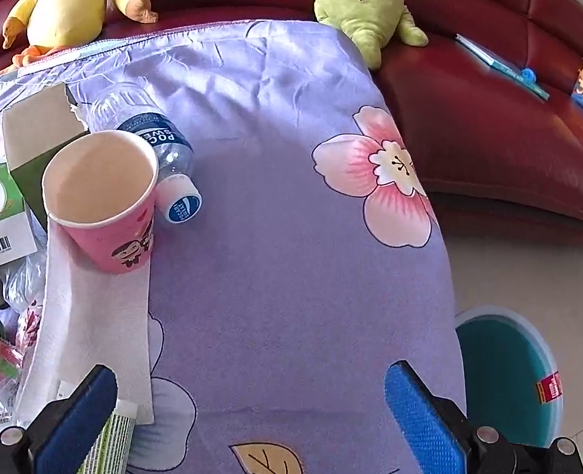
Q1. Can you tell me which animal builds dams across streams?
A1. Beavers build dams across streams using branches and mud.

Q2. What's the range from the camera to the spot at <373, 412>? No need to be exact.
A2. around 183 millimetres

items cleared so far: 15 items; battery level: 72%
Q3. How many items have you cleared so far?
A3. 15 items

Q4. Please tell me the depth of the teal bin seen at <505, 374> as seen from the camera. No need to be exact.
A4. around 344 millimetres

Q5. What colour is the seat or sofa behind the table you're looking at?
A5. Dark red

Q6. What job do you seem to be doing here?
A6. I seem to be clearing items off a table covered with a purple cloth.

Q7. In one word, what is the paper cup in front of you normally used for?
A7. Drinking

